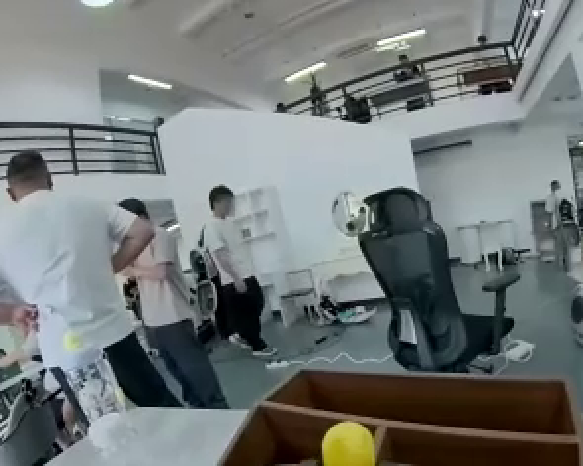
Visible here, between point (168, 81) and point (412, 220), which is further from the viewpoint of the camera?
point (168, 81)

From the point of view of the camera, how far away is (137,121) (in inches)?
211.06

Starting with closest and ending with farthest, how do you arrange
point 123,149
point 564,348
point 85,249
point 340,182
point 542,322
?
point 85,249 < point 564,348 < point 542,322 < point 340,182 < point 123,149

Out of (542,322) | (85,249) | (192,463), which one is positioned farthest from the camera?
(542,322)

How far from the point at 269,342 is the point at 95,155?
393.5 centimetres

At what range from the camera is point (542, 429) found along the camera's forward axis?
106 mm

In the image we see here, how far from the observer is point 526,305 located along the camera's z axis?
2.333m

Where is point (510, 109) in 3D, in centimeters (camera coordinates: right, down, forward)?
(321.2, -211.8, 387.7)

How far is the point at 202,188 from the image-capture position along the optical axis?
4.766 m

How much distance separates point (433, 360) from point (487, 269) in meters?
3.904

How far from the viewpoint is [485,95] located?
4032mm

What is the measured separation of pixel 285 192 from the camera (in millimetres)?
4206

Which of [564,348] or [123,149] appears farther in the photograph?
[123,149]

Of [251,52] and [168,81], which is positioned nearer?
[168,81]

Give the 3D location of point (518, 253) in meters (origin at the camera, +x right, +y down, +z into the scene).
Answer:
(3.888, 0.154, 4.268)

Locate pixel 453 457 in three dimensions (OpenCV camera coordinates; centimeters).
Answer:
(7.7, 10.6, 10.1)

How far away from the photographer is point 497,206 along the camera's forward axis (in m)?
4.450

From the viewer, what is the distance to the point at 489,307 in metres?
2.570

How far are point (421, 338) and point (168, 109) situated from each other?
6374 mm

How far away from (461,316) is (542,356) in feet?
3.628

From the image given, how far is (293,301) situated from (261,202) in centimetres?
145.4

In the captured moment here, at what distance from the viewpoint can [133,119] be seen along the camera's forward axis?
5308mm

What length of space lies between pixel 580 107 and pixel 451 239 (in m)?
3.047
